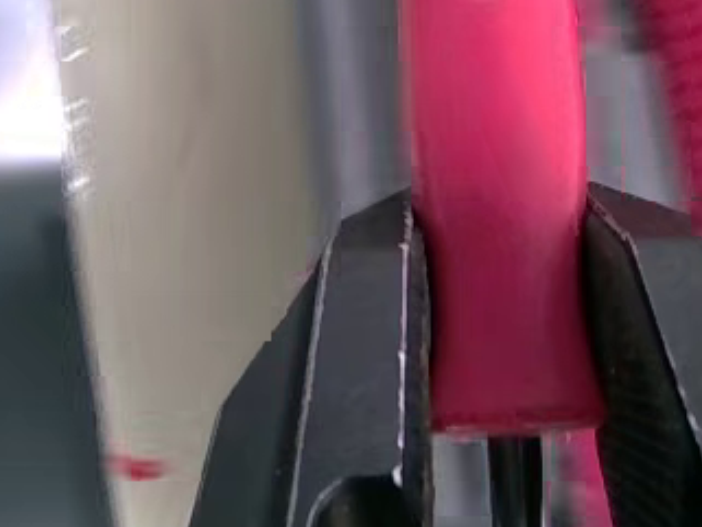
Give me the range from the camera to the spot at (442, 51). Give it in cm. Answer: That's 8.9 centimetres.
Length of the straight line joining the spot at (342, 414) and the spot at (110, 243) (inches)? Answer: ~4.5 inches
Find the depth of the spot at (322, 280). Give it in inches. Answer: That's 3.0 inches.
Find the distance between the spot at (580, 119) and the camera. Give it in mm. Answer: Close to 89 millimetres.
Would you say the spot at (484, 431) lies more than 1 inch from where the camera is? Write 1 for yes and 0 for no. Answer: 1
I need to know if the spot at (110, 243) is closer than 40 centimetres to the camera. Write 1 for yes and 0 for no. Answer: 1
